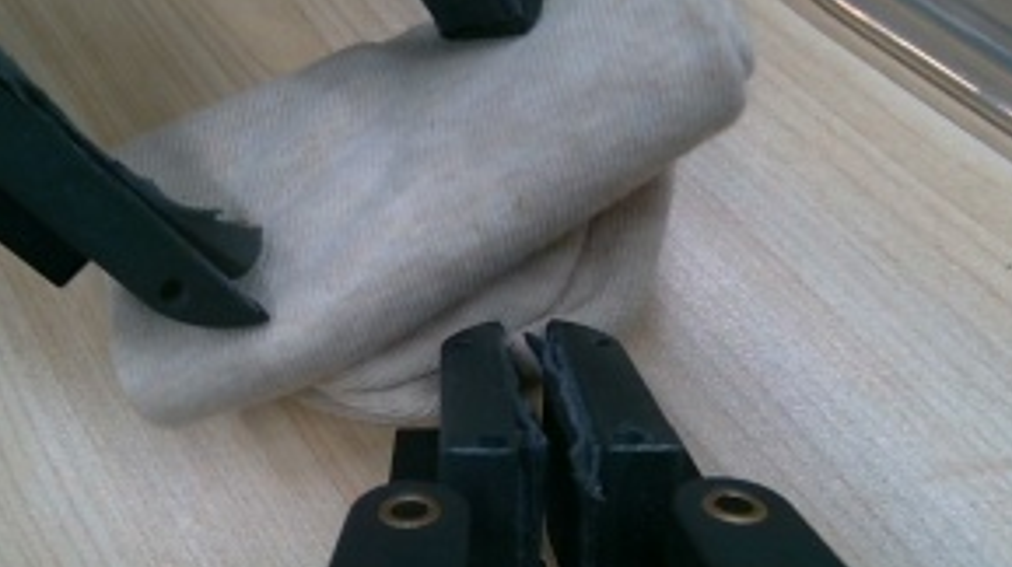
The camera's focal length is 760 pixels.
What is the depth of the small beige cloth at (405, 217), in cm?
9.3
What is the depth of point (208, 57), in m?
0.15
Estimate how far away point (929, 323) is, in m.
0.11
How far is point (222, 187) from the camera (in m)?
0.11
